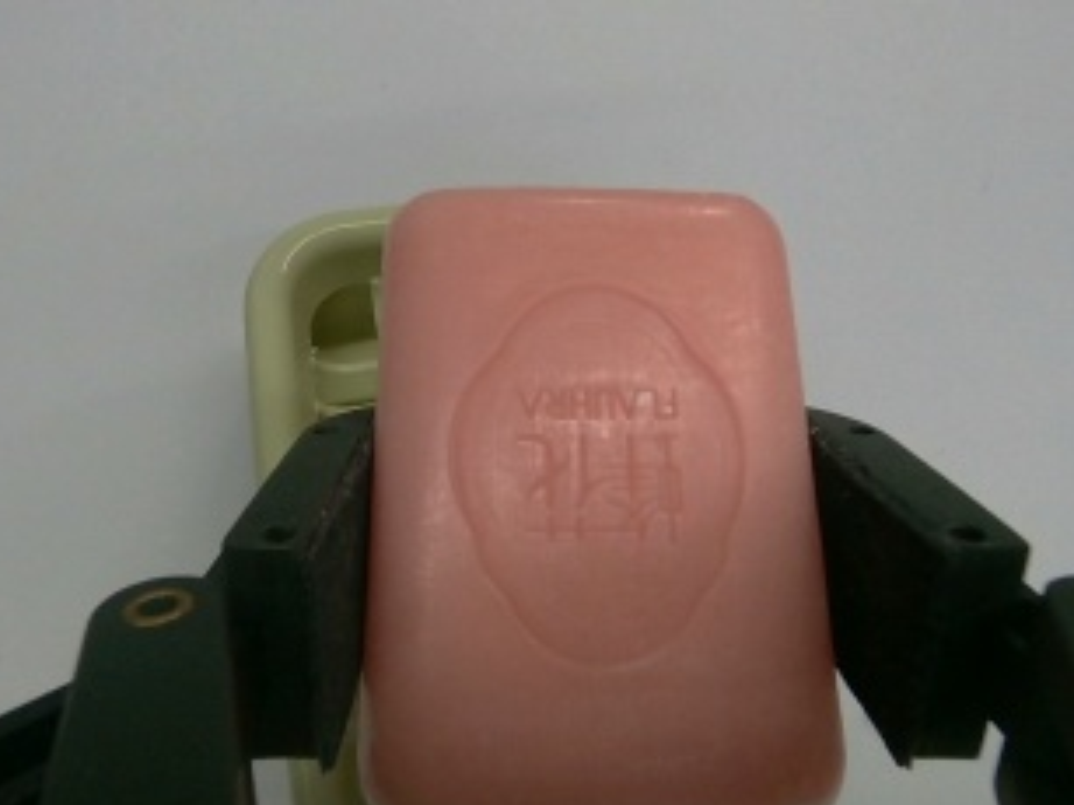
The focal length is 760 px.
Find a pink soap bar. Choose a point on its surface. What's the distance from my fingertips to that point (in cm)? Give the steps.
Where the fingertips would meet: at (568, 470), depth ≈ 11.4 cm
Pink soap bar: at (603, 701), depth ≈ 6.9 cm
Forward = object depth - fingertip depth = 6.9 - 11.4 = -4.5 cm
Right of the fingertips ≈ -0.1 cm
Down from the fingertips ≈ 1.8 cm
Total distance = sqrt(forward^2 + right^2 + down^2) = sqrt((-4.5)^2 + (-0.1)^2 + 1.8^2) = 4.8 cm
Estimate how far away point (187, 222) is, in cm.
18.3
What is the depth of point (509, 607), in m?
0.070
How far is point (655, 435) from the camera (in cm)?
7.4
